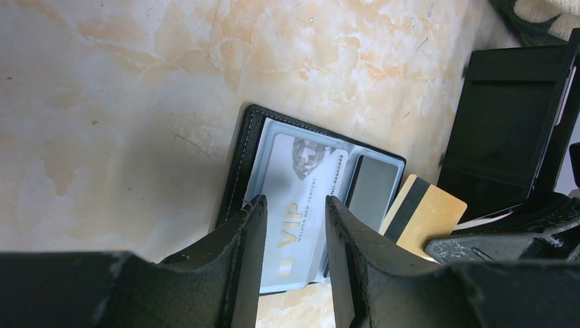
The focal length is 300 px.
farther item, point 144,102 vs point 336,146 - Point 336,146.
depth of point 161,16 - 4 inches.
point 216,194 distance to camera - 6 inches.
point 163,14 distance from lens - 4 inches.
